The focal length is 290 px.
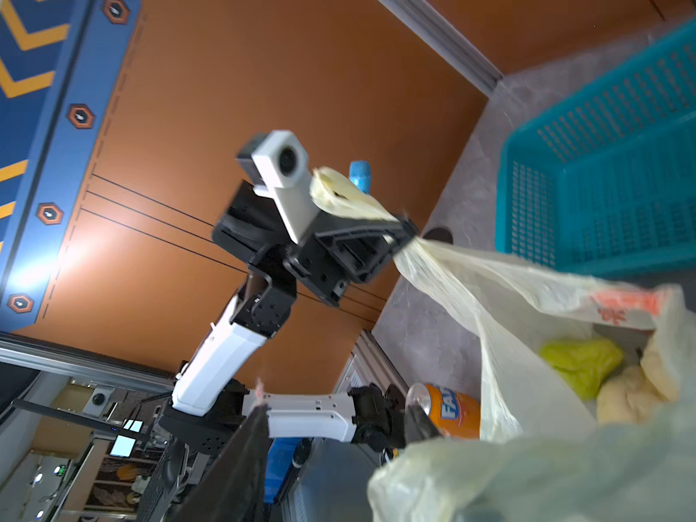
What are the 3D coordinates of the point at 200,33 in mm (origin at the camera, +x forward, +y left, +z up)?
(573, 301, 430)

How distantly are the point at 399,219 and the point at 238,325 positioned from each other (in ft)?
0.836

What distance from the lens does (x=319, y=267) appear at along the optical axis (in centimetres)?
25.5

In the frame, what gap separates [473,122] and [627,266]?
62.3 cm

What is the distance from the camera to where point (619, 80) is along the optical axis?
392mm

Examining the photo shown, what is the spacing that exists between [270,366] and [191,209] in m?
0.448

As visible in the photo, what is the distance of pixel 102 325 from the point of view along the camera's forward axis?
2.182 feet

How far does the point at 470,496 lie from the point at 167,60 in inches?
30.18

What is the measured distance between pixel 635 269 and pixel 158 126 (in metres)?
0.797

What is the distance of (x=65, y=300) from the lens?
62.7 centimetres

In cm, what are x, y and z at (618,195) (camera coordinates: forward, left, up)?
(43.2, -38.5, 8.8)

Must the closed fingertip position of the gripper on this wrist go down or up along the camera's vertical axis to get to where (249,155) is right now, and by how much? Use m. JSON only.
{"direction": "up", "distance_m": 0.125}

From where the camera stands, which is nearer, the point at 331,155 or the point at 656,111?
the point at 656,111

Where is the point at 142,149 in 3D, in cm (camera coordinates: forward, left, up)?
(59.7, 43.5, 21.9)

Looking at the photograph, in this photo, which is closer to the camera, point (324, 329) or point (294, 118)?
point (294, 118)

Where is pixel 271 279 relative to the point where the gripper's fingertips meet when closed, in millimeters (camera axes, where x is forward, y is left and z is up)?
(242, 87, 29)

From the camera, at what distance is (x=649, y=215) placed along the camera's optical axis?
393 millimetres

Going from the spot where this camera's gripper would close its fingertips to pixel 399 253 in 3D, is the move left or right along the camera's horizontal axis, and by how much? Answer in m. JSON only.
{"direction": "right", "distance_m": 0.043}

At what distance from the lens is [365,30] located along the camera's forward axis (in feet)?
2.185

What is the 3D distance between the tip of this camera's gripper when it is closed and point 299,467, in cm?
96.4

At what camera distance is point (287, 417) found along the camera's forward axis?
0.491m

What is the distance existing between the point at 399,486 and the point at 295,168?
20.3 cm

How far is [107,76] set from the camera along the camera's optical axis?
1.788 ft

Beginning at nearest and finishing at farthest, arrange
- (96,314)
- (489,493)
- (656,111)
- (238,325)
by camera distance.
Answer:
(489,493), (238,325), (656,111), (96,314)

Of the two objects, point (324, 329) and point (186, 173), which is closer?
point (186, 173)

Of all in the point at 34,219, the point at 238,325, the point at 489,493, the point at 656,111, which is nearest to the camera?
the point at 489,493

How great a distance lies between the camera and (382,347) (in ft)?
2.560
